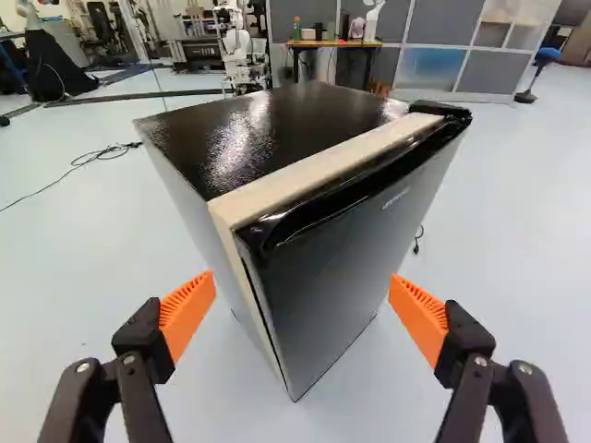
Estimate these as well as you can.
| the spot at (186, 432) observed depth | 66.4 cm |
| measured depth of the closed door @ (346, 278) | 38.8 cm |
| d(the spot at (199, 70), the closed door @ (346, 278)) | 647.7 cm |
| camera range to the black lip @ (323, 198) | 24.0 cm |
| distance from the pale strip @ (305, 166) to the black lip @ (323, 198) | 5.9 cm |
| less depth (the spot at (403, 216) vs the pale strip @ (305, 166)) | the pale strip @ (305, 166) |
